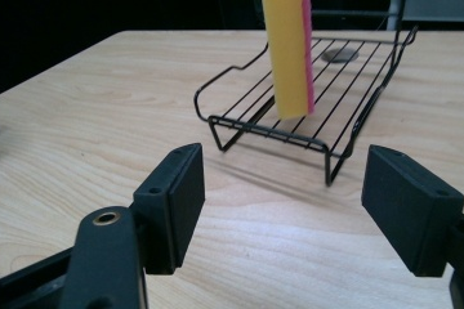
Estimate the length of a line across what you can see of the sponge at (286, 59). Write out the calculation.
Physical span ≈ 2.7 cm
Edges: (271, 60), (310, 58)
Span in pixels = sqrt((310 - 271)^2 + (60 - 58)^2) = 39 px
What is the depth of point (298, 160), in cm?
24.4
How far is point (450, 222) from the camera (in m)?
0.071
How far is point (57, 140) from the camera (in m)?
0.344
